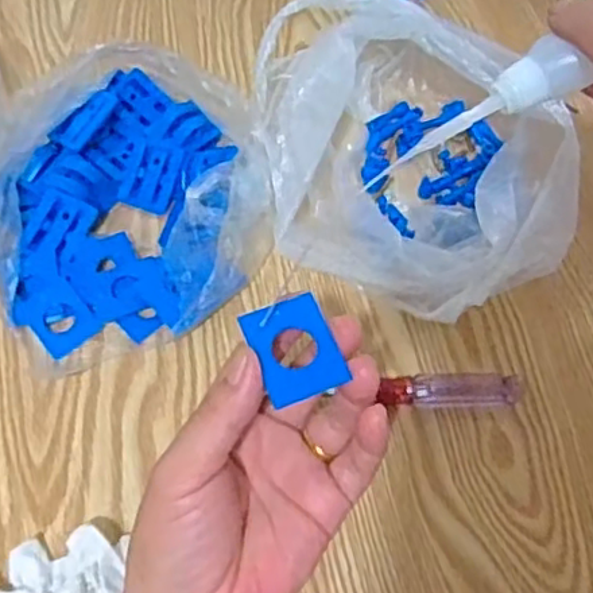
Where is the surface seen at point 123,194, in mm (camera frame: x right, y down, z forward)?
(-111, -66, 510)

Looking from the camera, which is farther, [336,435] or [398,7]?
[398,7]

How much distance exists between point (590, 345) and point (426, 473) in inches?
4.79

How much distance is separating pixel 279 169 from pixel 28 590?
0.27 metres

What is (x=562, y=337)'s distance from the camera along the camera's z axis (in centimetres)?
43.1

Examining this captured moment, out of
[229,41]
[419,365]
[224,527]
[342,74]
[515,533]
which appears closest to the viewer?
[224,527]

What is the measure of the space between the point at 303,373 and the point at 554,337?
199 millimetres

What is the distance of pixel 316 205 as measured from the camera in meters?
0.48

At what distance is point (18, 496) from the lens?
41.7 centimetres

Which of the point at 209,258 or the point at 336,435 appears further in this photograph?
the point at 209,258

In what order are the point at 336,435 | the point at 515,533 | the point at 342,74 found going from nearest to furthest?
the point at 336,435, the point at 515,533, the point at 342,74

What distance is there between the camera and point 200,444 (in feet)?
0.95

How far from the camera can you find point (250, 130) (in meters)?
0.50

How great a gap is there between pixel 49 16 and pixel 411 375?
0.41 meters

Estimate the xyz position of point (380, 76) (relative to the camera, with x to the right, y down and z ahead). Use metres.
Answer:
(0.058, -0.152, 0.523)

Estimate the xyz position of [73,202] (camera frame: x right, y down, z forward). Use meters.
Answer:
(-0.137, -0.058, 0.490)

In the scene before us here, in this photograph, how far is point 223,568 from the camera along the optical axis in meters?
0.29

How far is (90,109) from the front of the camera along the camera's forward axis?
0.51 m

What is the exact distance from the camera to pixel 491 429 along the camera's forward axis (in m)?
0.41

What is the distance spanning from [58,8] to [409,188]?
0.33m

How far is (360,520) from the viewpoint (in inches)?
15.39

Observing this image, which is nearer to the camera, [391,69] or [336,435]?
[336,435]

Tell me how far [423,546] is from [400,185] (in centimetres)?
22.6
